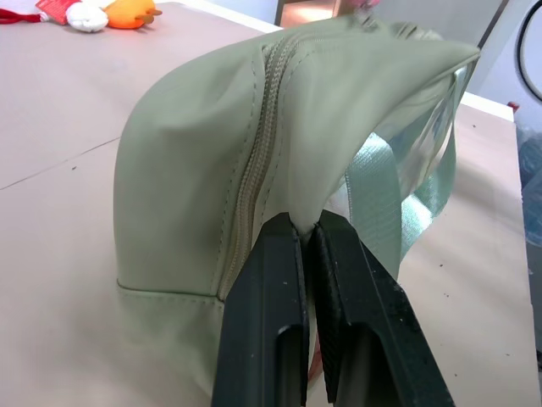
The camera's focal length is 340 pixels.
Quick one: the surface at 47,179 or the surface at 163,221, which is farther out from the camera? My answer is the surface at 47,179.
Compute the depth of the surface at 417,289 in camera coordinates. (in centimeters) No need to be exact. I'd say 25cm.
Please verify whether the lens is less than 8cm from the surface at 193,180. no
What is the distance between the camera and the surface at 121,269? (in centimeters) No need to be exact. It's roughly 14cm from the lens.
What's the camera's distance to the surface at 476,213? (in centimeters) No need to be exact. Around 34cm.
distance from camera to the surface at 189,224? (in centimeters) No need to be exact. Somewhere near 11cm.
